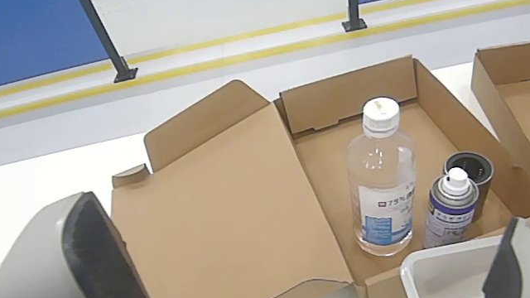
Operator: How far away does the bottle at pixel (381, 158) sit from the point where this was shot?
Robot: roughly 350 mm
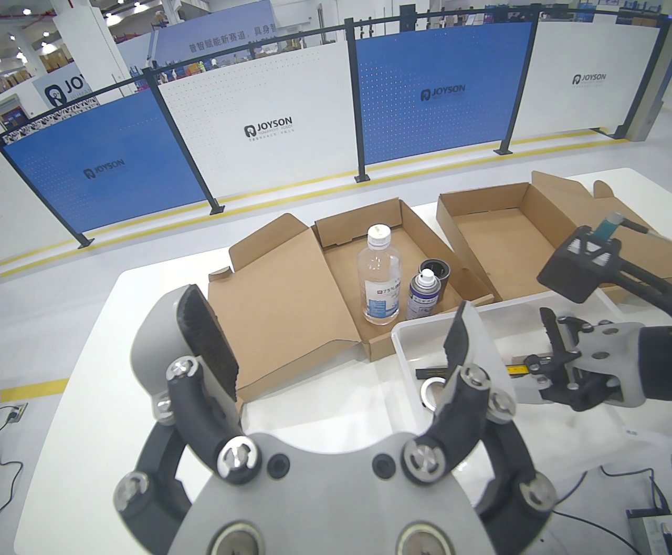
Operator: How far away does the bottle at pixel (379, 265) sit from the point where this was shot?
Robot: roughly 351 mm
